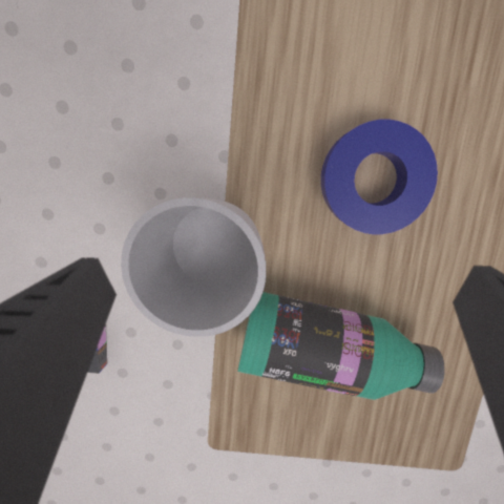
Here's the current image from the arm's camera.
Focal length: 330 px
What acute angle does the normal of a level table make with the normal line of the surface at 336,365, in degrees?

6 degrees

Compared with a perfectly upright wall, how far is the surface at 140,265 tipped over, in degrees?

4 degrees

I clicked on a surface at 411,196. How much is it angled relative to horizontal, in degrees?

0 degrees

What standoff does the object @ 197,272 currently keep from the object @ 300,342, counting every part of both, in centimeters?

0.3 cm

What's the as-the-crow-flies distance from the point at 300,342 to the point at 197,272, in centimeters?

8.7 cm

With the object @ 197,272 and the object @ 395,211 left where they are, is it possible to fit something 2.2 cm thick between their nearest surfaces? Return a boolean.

True

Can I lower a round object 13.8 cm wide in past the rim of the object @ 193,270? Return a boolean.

False

